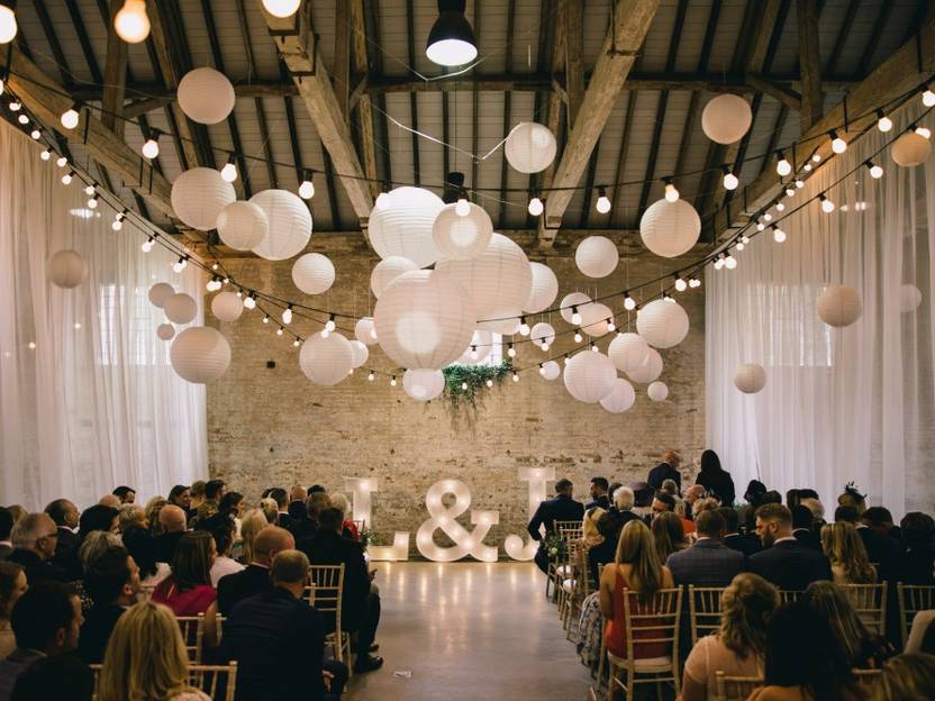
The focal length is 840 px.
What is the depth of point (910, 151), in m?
5.562
